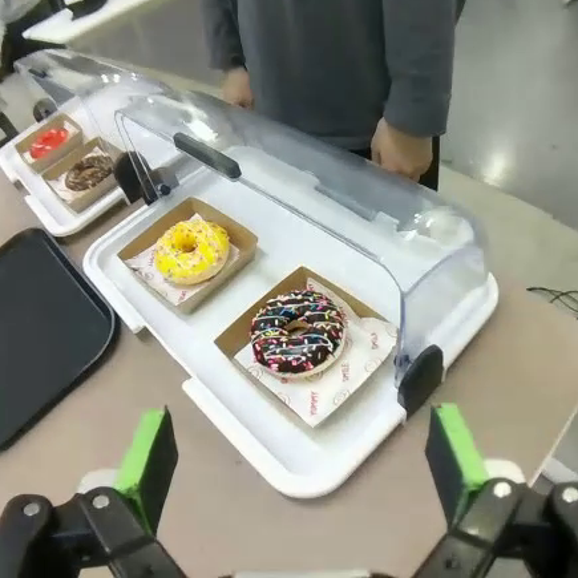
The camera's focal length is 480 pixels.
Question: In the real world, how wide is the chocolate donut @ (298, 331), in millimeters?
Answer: 93 mm

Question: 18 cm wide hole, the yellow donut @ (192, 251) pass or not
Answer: Yes

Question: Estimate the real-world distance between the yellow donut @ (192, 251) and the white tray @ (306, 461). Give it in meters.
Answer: 0.294 m

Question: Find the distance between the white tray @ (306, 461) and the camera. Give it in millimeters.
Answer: 394 mm

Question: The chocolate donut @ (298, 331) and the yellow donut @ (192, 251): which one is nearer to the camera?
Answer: The chocolate donut

